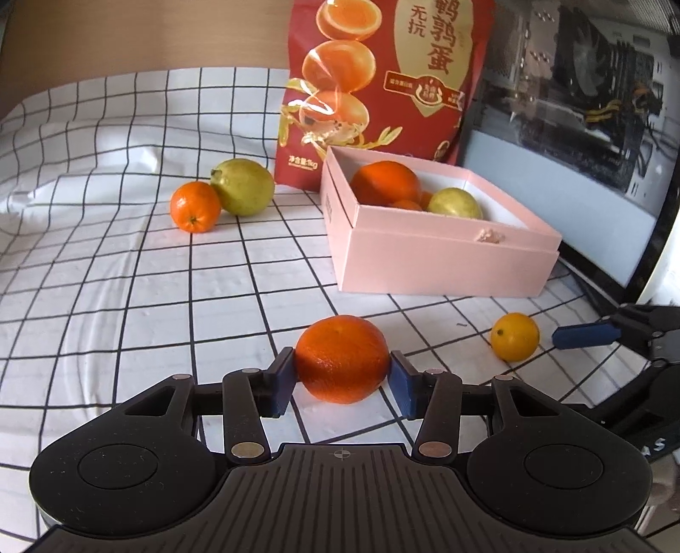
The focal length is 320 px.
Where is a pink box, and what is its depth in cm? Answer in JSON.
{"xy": [383, 250], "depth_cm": 21.8}
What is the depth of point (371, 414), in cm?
15.3
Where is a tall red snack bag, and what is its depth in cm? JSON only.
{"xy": [386, 75], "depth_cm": 32.5}
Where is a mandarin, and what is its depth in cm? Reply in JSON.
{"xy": [341, 354], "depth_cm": 13.0}
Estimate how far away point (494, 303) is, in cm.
25.4
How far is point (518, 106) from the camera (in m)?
0.385
